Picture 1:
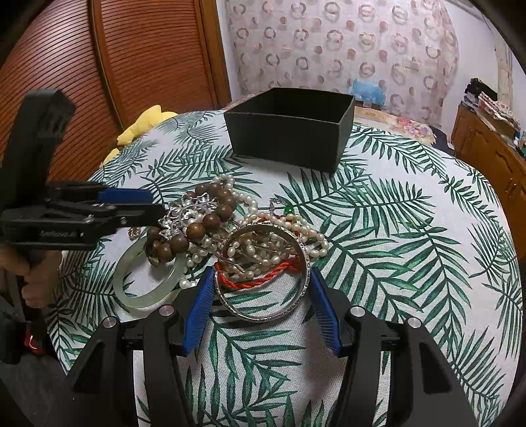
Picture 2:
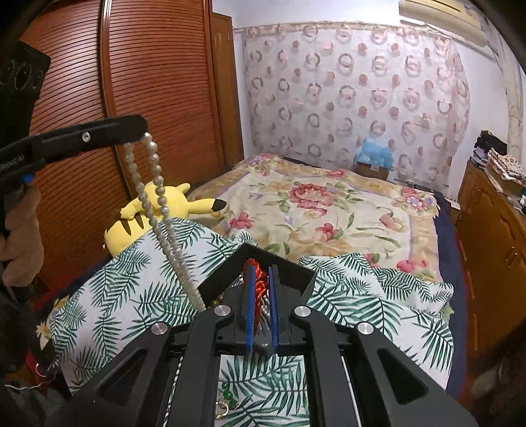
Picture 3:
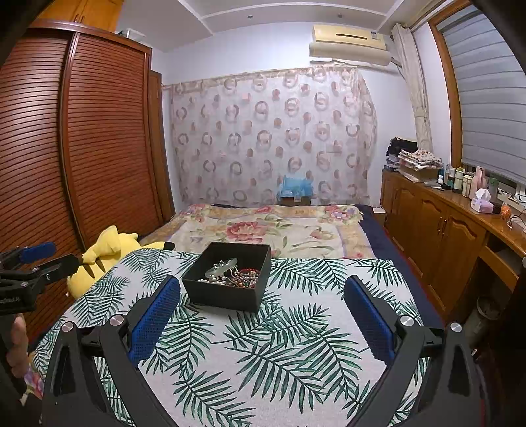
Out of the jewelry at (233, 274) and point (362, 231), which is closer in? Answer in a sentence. Of point (362, 231) and the jewelry at (233, 274), the one nearer the lens is the jewelry at (233, 274).
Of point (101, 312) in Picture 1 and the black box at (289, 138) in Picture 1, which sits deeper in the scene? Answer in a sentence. Of point (101, 312) in Picture 1 and the black box at (289, 138) in Picture 1, the one sitting further away is the black box at (289, 138) in Picture 1.
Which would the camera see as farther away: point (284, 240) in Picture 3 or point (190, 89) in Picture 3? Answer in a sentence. Comparing point (190, 89) in Picture 3 and point (284, 240) in Picture 3, the more distant object is point (190, 89) in Picture 3.
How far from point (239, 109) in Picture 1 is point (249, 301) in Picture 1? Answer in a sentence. As the crow flies, point (249, 301) in Picture 1 to point (239, 109) in Picture 1 is 21.4 centimetres.
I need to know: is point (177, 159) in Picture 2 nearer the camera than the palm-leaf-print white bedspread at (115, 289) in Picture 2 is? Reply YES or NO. NO
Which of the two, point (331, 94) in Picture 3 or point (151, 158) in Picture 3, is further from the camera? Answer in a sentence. Comparing point (331, 94) in Picture 3 with point (151, 158) in Picture 3, the object at greater depth is point (331, 94) in Picture 3.
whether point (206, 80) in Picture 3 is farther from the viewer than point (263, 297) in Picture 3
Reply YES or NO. YES
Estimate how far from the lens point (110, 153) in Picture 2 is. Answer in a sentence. Looking through the camera, point (110, 153) in Picture 2 is about 73.9 centimetres away.
